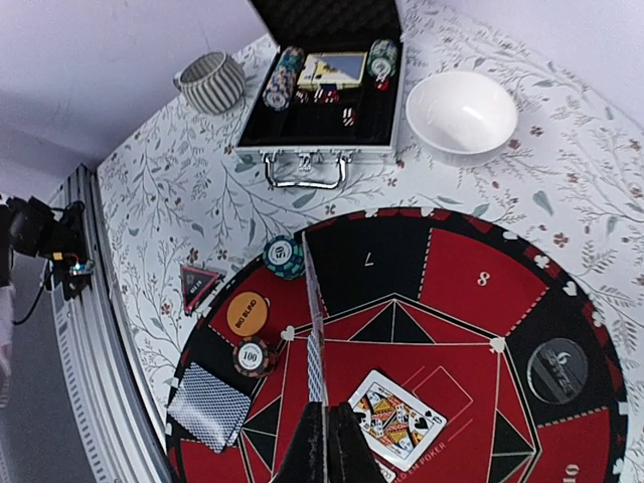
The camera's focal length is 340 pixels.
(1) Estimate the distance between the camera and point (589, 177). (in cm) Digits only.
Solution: 30.5
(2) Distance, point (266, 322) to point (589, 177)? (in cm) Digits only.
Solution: 39.6
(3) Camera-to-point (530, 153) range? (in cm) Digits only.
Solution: 33.8
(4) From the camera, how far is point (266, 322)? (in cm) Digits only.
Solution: 34.7
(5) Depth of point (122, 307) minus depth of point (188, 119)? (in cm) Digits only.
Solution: -11.7
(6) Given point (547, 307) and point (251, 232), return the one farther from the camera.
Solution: point (251, 232)
